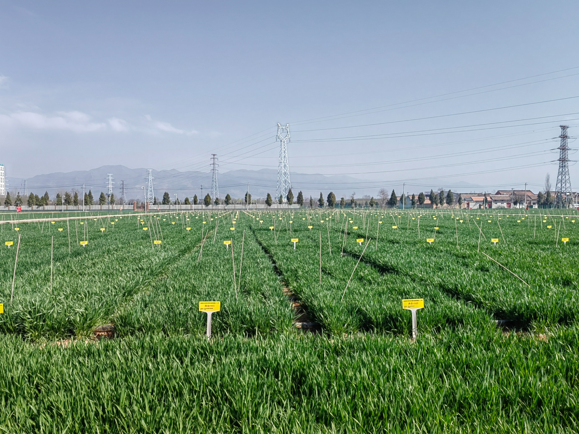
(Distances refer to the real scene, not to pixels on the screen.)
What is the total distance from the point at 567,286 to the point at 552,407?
4.35 meters

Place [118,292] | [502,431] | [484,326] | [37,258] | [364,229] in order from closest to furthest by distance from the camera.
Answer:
[502,431] → [484,326] → [118,292] → [37,258] → [364,229]

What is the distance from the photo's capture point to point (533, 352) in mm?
3077

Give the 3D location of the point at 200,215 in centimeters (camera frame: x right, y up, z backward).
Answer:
(-933, 7, -3443)

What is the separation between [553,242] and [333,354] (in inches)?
490

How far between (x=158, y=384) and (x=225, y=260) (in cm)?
585

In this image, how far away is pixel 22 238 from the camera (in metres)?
14.7

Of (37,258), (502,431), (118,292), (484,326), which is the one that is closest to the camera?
(502,431)

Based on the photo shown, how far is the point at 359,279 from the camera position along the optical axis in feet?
21.7

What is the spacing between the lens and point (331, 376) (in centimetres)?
268

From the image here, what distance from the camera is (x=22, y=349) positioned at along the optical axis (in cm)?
331

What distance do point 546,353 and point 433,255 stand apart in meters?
6.10

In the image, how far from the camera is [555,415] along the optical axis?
7.42ft

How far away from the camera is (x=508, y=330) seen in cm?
441

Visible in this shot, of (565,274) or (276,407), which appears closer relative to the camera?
(276,407)

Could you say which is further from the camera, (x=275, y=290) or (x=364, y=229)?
(x=364, y=229)

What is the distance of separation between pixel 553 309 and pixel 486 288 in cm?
108

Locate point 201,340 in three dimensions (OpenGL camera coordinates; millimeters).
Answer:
(-941, -1318, -3510)

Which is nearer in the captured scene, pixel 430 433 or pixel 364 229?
pixel 430 433

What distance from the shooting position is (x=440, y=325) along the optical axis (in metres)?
4.00

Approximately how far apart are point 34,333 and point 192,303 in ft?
6.18

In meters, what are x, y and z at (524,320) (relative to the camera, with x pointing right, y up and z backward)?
(3.10, -1.38, -4.35)

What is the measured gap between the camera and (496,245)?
33.8 ft
